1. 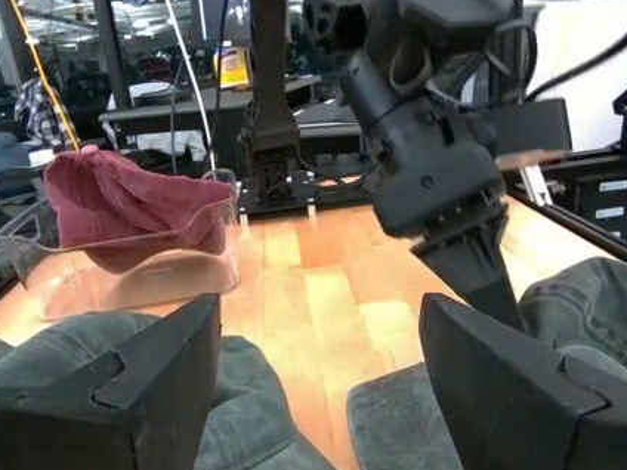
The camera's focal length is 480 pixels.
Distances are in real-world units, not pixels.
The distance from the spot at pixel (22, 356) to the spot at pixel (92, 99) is 364 cm.
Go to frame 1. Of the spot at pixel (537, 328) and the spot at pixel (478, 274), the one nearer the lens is the spot at pixel (478, 274).
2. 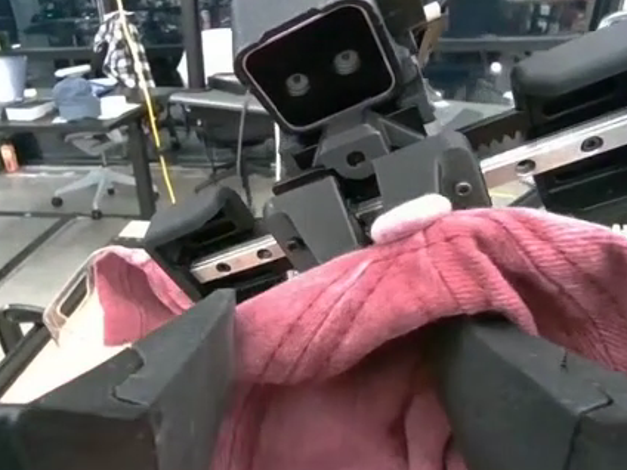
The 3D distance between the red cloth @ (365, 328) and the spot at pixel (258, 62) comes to 10 cm.
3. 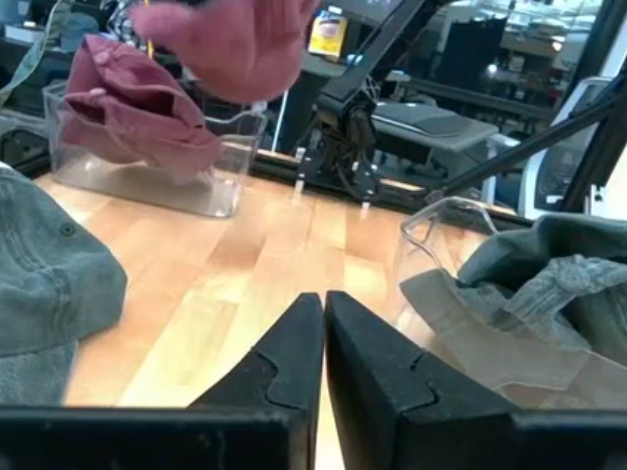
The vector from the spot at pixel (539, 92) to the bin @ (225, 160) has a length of 332 cm.
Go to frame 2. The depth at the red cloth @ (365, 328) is 9 cm.
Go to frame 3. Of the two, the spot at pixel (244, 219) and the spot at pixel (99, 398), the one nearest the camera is the spot at pixel (99, 398).
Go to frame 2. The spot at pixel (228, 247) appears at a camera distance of 20 cm.
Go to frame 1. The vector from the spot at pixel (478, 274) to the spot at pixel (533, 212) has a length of 45 cm.
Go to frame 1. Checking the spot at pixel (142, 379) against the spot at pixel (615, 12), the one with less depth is the spot at pixel (142, 379).
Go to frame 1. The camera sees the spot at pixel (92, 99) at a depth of 341 cm.
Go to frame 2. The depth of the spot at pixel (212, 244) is 21 cm.
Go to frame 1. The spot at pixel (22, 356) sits 26 cm from the camera.
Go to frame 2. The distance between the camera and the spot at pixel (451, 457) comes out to 10 cm.
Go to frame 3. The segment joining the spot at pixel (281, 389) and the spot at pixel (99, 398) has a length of 28 cm.
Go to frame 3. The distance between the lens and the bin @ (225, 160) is 57 cm.
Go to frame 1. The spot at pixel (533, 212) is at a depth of 69 cm.
